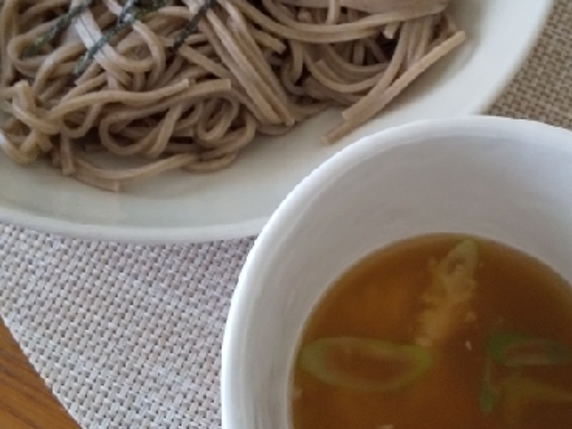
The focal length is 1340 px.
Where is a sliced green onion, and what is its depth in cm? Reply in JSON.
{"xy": [365, 363], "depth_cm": 32.6}
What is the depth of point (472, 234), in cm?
34.6
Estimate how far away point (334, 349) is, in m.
0.328
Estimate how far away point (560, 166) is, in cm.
31.2
